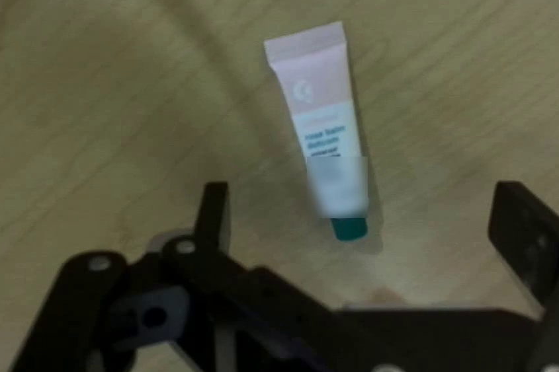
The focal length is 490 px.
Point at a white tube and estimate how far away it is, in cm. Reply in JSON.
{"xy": [316, 93], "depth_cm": 15.0}
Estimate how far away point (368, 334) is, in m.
0.079
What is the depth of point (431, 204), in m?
0.173
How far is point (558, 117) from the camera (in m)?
0.165
